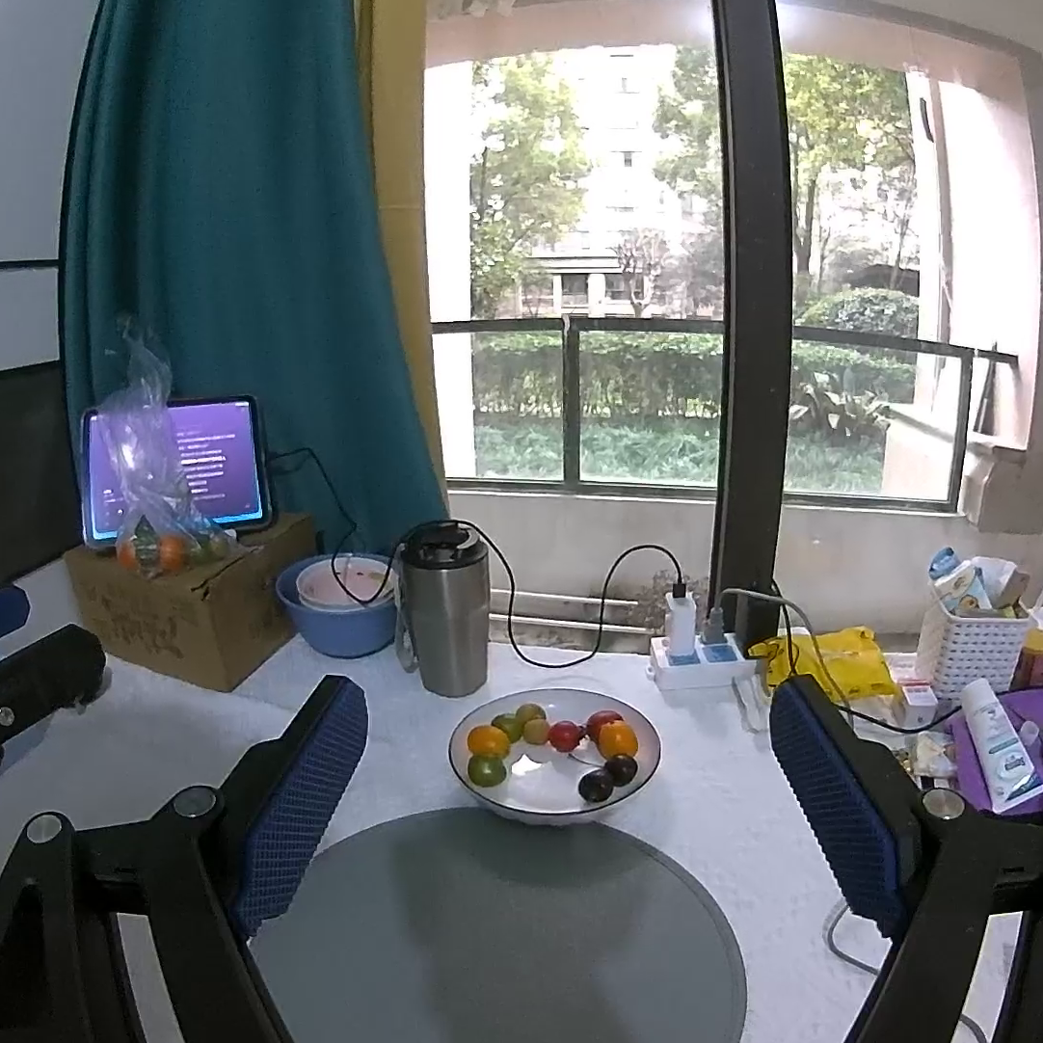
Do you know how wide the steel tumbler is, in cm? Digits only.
9.5
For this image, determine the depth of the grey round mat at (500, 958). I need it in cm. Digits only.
29.7
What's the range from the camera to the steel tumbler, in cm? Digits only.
55.9
